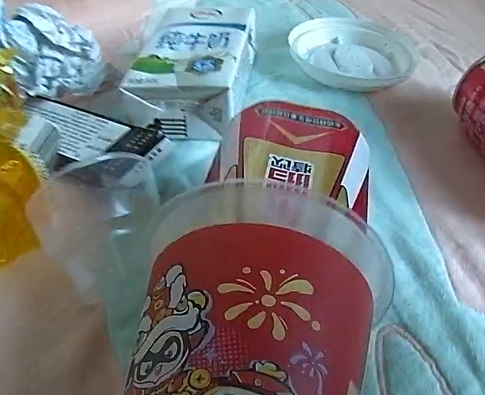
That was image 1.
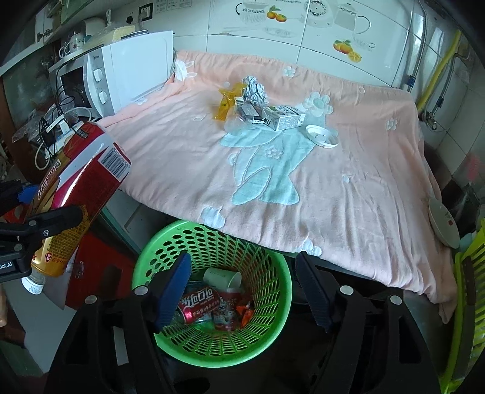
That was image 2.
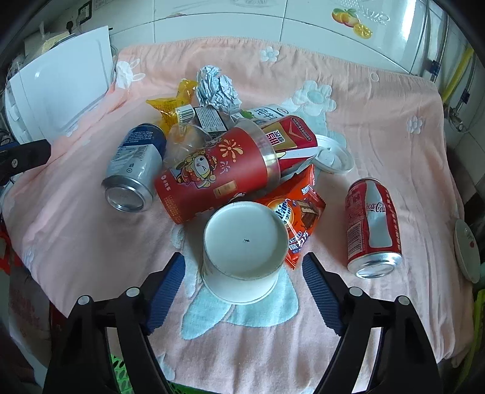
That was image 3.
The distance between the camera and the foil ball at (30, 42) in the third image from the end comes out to 9.6 inches.
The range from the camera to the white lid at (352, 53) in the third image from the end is 13.0 inches.
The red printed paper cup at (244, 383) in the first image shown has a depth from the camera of 3.7 inches.
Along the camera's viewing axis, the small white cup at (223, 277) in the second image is 17.7 inches out.
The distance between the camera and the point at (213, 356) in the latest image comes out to 4.8 inches.
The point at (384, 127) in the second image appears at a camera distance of 16.4 inches.
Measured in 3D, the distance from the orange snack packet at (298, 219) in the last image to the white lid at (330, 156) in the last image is 6.9 inches.
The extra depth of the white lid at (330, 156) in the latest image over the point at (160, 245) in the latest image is 4.0 inches.
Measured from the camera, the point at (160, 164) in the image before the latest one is 12.7 inches away.
